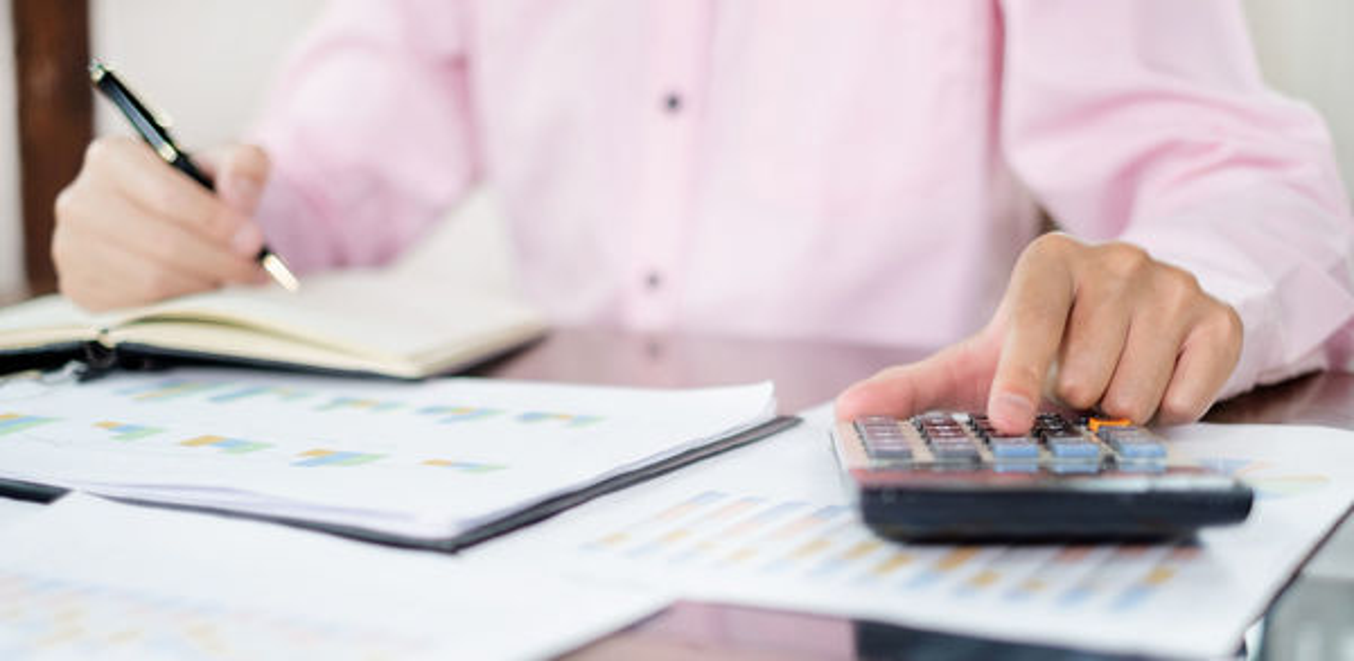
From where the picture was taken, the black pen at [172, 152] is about 35.5 in away.
